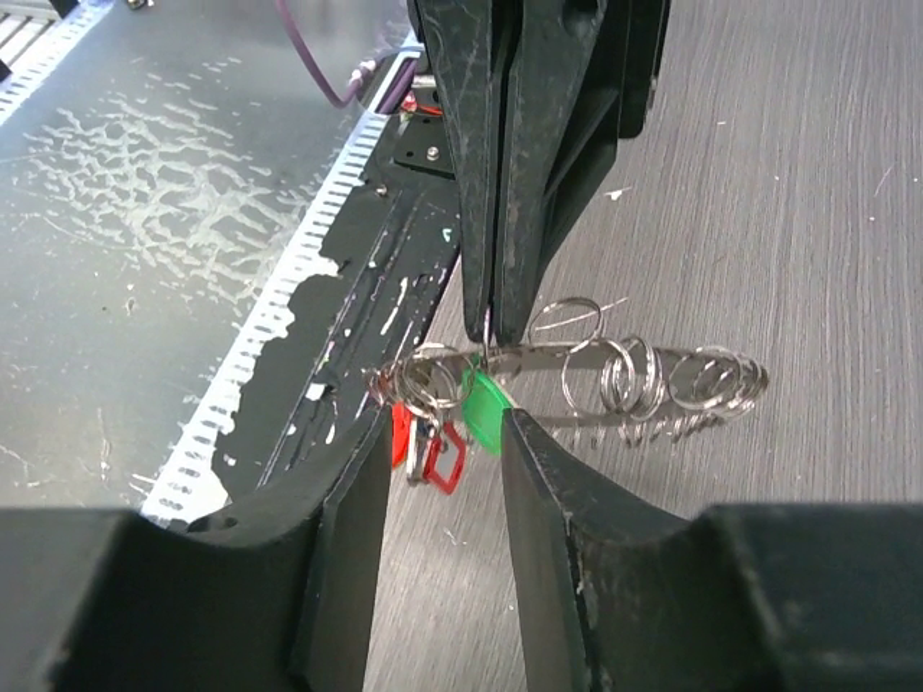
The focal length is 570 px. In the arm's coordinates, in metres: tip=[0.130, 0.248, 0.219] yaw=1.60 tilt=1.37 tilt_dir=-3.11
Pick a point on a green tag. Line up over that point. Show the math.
Green tag: pixel (485, 404)
Going straight down, the gripper lands at: (460, 551)
Offset right in the picture ≈ 0.011 m
Offset up in the picture ≈ 0.014 m
Picture right, in the arm's axes = (cos(yaw), sin(yaw)) = (cos(1.60), sin(1.60)) = (-0.029, 1.000)
Picture up, in the arm's axes = (-sin(yaw), cos(yaw)) = (-1.000, -0.029)
Move = offset right × picture right + offset up × picture up = 0.011 × (-0.029, 1.000) + 0.014 × (-1.000, -0.029) = (-0.014, 0.011) m
Goal = tip + move = (0.130, 0.248) + (-0.014, 0.011) = (0.116, 0.259) m
Length of the move = √((-0.014)² + 0.011²) = 0.018 m
Lined up already (within 0.02 m)? 0.018 < 0.02, so yes
